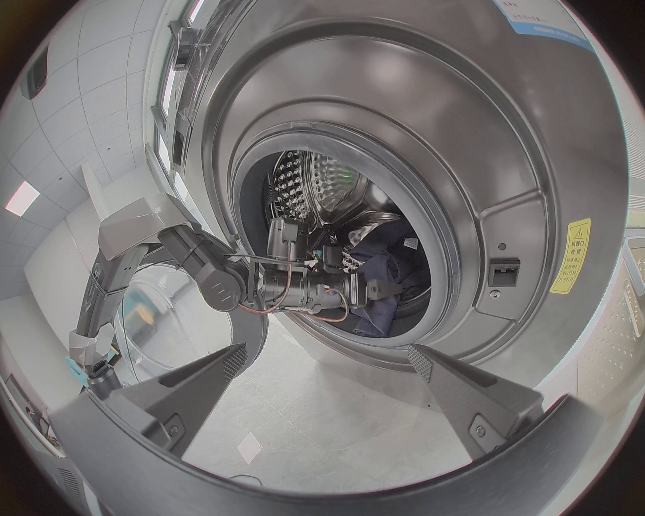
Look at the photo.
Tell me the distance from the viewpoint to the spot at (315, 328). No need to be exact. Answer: About 37 cm from the camera.
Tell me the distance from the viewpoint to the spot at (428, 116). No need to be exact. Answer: About 7 cm from the camera.
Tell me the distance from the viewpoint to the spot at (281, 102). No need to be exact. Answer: About 11 cm from the camera.
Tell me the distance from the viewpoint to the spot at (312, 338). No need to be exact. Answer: About 42 cm from the camera.
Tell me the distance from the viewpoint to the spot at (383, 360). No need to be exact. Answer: About 28 cm from the camera.
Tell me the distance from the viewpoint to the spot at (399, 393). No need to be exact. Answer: About 33 cm from the camera.
